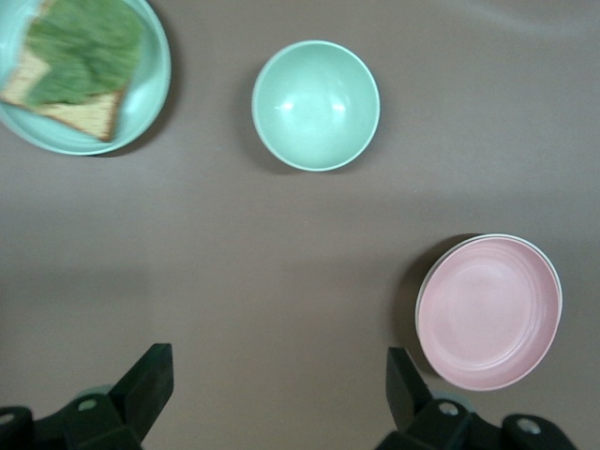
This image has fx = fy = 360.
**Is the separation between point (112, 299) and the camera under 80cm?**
yes

